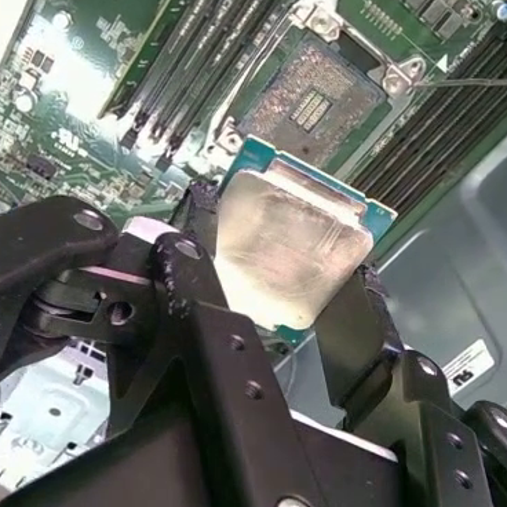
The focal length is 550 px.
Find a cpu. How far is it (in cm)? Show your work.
Location: (292, 243)
Edges: (216, 208), (347, 279)
Span in pixels = sqrt((347 - 216)^2 + (279 - 208)^2) = 149 px
Real span ≈ 4.1 cm
Depth = focal length * real span / span in pixels = 550 * 4.1 / 149 = 15.1 cm
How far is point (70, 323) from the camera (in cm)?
10.0
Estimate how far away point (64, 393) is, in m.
0.281
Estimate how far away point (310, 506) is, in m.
0.064
